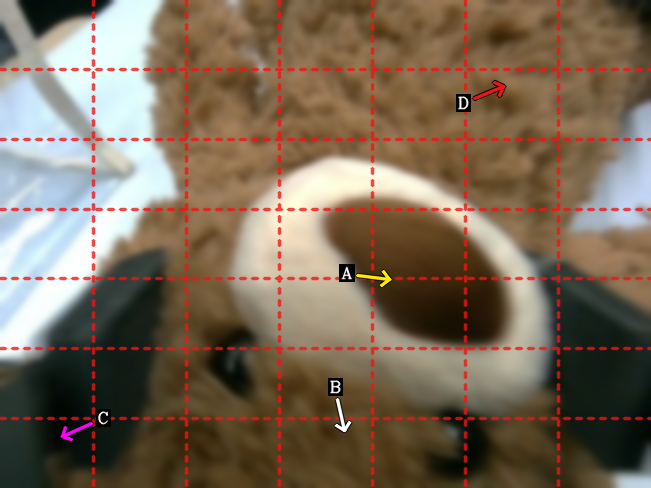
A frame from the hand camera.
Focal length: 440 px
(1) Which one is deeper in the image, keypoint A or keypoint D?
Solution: Keypoint D is more distant.
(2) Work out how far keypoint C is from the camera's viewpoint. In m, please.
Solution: Its depth is about 0.059 m.
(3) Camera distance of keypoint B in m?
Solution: Keypoint B sits about 0.072 m away.
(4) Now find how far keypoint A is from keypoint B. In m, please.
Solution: Straight line: 0.026 m.
